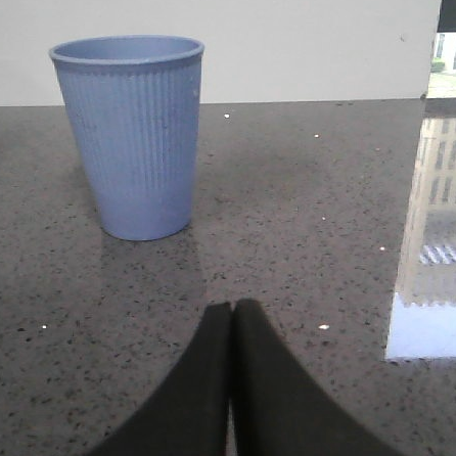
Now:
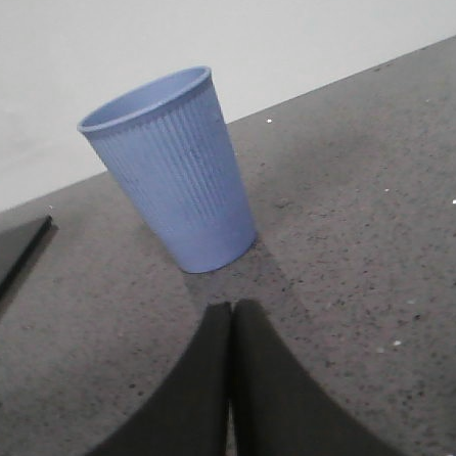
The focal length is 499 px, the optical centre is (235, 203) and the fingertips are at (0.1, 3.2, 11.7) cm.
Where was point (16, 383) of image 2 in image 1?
out of view
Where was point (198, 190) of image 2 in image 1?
[153, 158]
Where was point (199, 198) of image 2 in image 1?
[151, 167]
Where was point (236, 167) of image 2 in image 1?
[195, 149]
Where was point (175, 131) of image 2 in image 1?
[152, 93]
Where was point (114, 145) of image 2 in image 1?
[83, 84]
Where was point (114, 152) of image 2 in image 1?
[80, 91]
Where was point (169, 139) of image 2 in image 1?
[143, 99]
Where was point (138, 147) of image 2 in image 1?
[109, 95]
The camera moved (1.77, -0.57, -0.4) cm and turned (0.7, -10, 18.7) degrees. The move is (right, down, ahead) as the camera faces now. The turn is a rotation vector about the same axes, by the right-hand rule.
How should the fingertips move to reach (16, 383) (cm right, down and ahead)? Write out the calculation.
Match in image 1: out of view, so can't triangulate
Estimated depth ~ 28.2 cm
Right of the camera ~ -12.2 cm
Down from the camera ~ 10.1 cm
From the fingertips = (right, down, depth) - fingertips = (-12.2, 10.1, 28.2) - (0.1, 3.2, 11.7) = (-12.3, 6.9, 16.5) cm
Between the fingers? no
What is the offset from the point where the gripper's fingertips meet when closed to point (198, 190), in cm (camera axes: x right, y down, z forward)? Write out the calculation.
Match in image 1: (153, 158)
Lens distortion: small
With the camera's turn undone = (153, 158) rotated by (-0.7, 10, -18.7) degrees = (230, 179)
Shift in x = 230 - 198 = 32 px
Pixels from centre = 230 - 235 = -5 px
Depth = (focal length * move right - pixels from centre * move ahead) / shift = (499 * 1.77 - (-5) * (-0.4)) / 32 = (883.23 - 2) / 32 = 881.23 / 32 = 27.5 cm
Right of the camera = (x - centre x) * depth / focal length = (198 - 235) * 27.5 / 499 = -2.0 cm
Down from the camera = (y - centre y) * depth / focal length = (190 - 203) * 27.5 / 499 = -0.7 cm
From the fingertips = (right, down, depth) - fingertips = (-2.0, -0.7, 27.5) - (0.1, 3.2, 11.7) = (-2.1, -3.9, 15.8) cm
Between the fingers? no
